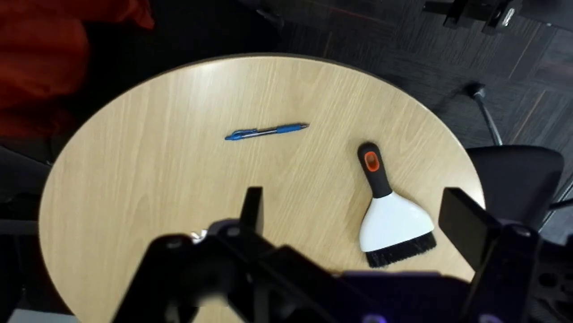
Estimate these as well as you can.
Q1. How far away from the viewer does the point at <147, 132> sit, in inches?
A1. 21.1 inches

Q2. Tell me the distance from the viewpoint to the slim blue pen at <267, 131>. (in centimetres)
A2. 54.2 centimetres

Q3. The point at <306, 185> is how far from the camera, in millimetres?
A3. 606 millimetres

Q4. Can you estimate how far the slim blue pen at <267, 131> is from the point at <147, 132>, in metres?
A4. 0.196 metres

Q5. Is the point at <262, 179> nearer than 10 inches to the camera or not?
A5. No

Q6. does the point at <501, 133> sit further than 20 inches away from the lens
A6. Yes

